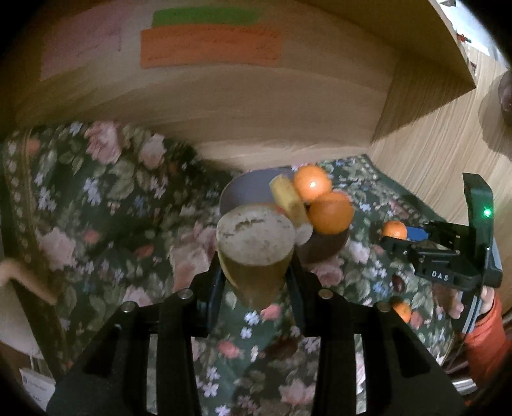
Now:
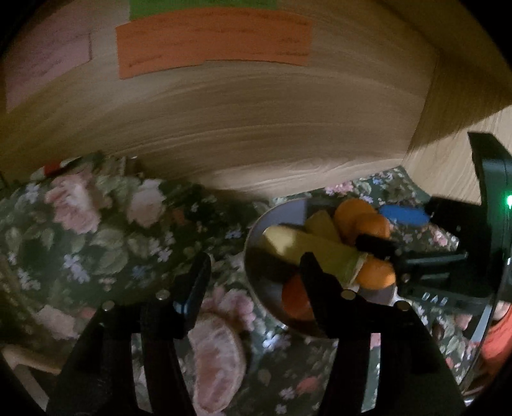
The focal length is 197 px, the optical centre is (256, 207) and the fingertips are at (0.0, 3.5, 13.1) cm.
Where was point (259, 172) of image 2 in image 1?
[237, 147]
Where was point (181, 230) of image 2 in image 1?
[173, 177]
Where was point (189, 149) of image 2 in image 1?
[185, 125]
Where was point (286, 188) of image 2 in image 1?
[258, 162]
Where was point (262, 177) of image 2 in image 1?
[239, 151]
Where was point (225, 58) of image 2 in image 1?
[216, 60]
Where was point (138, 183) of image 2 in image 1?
[150, 135]
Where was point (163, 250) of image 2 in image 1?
[159, 188]
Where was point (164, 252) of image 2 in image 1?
[160, 190]
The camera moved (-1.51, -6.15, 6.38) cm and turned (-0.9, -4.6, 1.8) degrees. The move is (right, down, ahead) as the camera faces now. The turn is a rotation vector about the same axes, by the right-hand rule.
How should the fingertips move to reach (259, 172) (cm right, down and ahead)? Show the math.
In image 1: (237, 147)
Lens distortion: small
With the camera's turn undone = (237, 147) rotated by (0.9, 4.6, -1.8) degrees = (251, 144)
Parallax in y = 144 − 172 = -28 px
Pixels from centre = 144 − 207 = -63 px
Depth = (focal length × move down − pixels from centre × move ahead) / parallax = (197 × (-6.15) − (-63) × 6.38) / (-28) = (-1211.55 − (-401.94)) / (-28) = -809.61 / (-28) = 28.9 cm
Right of the camera = (x − centre x) × depth / focal length = (259 − 256) × 28.9 / 197 = 0.4 cm
Down from the camera = (y − centre y) × depth / focal length = (172 − 207) × 28.9 / 197 = -5.1 cm
Offset = (right, down, depth) − fingertips = (0.4, -5.1, 28.9) − (0.0, 3.5, 13.1) = (0.4, -8.6, 15.8) cm
Between the fingers? no
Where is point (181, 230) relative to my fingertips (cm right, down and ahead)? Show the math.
In image 1: (173, 177)
Lens distortion: small
With the camera's turn undone = (173, 177) rotated by (0.9, 4.6, -1.8) degrees = (190, 177)
Parallax in y = 177 − 230 = -53 px
Pixels from centre = 177 − 207 = -30 px
Depth = (focal length × move down − pixels from centre × move ahead) / parallax = (197 × (-6.15) − (-30) × 6.38) / (-53) = (-1211.55 − (-191.4)) / (-53) = -1020.15 / (-53) = 19.2 cm
Right of the camera ≈ -7.7 cm
Down from the camera ≈ 2.4 cm
Offset = (right, down, depth) − fingertips = (-7.7, 2.4, 19.2) − (0.0, 3.5, 13.1) = (-7.7, -1.1, 6.1) cm
Between the fingers? no
